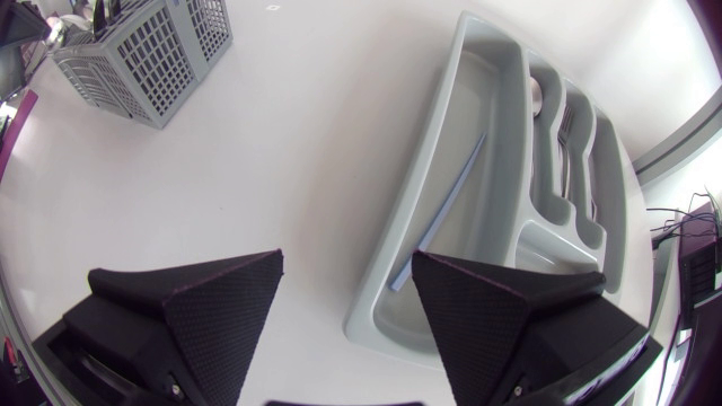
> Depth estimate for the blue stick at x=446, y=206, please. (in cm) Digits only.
19.5
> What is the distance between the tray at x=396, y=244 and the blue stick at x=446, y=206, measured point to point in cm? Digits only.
7.3
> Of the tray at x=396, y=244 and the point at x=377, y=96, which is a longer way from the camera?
point at x=377, y=96
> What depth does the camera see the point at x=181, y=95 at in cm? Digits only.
20.1
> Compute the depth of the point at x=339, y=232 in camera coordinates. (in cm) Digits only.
18.4
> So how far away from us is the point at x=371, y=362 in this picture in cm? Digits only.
15.1
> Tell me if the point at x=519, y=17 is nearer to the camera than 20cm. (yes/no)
no
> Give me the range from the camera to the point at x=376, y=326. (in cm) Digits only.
13.3
